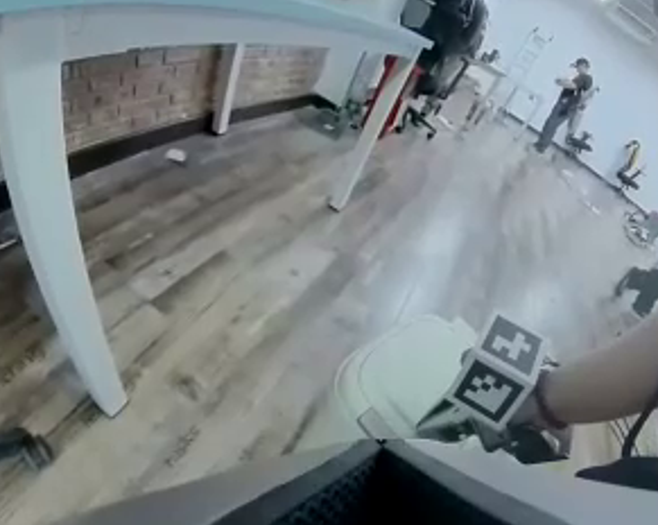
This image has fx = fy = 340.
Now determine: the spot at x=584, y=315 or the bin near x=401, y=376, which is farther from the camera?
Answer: the spot at x=584, y=315
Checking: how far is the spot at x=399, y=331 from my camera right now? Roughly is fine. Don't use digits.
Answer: fifty-six centimetres
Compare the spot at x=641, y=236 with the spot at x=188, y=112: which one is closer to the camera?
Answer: the spot at x=188, y=112
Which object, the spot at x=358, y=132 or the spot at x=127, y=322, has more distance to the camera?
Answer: the spot at x=358, y=132
